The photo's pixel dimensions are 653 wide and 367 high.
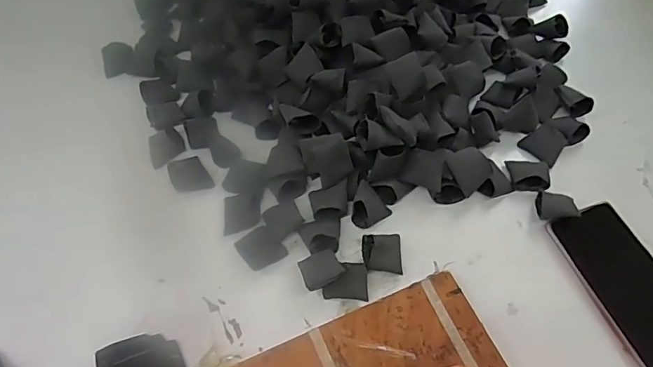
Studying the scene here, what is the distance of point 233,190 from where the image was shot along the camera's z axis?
0.485 meters

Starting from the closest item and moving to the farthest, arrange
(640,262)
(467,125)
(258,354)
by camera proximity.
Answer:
(258,354) < (640,262) < (467,125)

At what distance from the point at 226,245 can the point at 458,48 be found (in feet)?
1.171

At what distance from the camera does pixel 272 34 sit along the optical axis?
21.87 inches

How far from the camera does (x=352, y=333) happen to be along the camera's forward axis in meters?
0.398

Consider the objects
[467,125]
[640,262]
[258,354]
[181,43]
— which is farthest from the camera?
[181,43]

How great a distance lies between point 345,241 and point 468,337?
14.2 centimetres

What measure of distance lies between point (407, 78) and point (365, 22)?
0.312 ft

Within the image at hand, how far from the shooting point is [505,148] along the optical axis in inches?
20.56

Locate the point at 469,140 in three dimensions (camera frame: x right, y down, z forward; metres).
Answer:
(0.155, -0.046, 0.503)

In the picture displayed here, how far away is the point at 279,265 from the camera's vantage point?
44.4cm

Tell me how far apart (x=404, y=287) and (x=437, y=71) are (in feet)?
0.844

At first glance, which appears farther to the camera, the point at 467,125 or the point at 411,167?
the point at 467,125

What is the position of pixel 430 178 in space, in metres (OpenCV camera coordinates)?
(0.105, -0.005, 0.468)

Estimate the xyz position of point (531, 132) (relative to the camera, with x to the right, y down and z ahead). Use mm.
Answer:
(229, -57, 519)

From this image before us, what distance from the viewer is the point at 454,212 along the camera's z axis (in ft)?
1.567

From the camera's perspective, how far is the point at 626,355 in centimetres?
39.7

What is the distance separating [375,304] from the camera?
41.3cm

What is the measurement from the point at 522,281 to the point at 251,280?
10.02 inches

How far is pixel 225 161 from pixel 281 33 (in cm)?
17.2

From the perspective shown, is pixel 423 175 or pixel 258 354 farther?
pixel 423 175

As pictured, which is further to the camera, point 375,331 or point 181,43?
point 181,43

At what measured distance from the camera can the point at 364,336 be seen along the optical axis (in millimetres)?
396
